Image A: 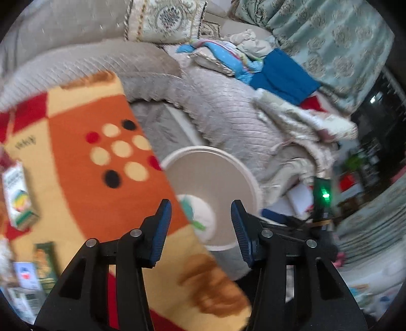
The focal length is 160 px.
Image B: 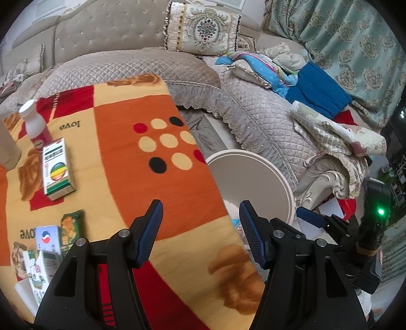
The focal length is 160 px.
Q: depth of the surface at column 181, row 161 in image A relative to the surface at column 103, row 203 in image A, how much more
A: 21.4 cm.
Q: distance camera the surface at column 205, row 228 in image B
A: 20.4 cm.
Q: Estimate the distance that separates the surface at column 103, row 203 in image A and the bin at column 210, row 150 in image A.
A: 30.7 cm.
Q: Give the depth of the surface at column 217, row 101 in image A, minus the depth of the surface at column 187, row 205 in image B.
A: 59.4 cm.
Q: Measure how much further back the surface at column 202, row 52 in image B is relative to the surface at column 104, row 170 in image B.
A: 92.6 cm.
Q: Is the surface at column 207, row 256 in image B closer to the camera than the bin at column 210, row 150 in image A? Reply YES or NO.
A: YES.
